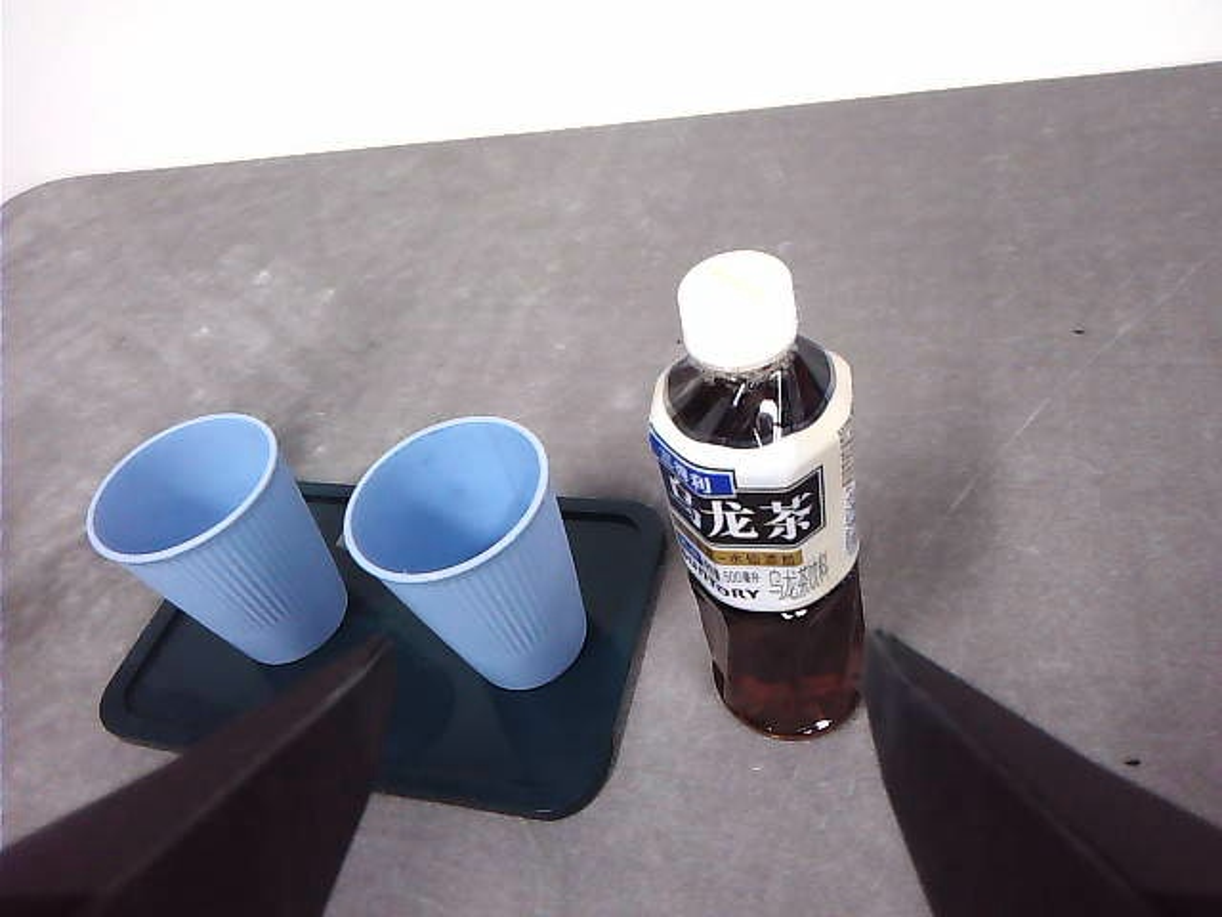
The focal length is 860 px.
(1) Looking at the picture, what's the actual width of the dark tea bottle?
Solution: About 56 mm
